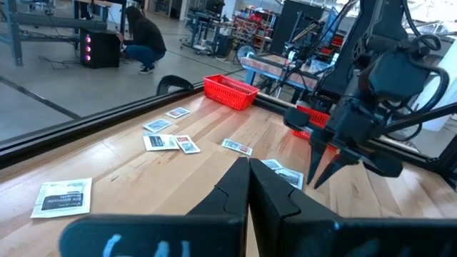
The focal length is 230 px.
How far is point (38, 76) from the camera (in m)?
2.266
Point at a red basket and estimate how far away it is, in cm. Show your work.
Position in the image: (226, 90)
Edge pixels: (203, 81), (252, 101)
Apparent size = sqrt((252 - 203)^2 + (101 - 81)^2) = 53 px
Physical size: about 15.6 cm
Depth = focal length * physical size / apparent size = 230 * 15.6 / 53 = 67.7 cm
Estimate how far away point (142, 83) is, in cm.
281.2
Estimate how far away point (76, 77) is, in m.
2.484
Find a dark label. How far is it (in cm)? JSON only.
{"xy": [70, 200], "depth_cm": 25.9}
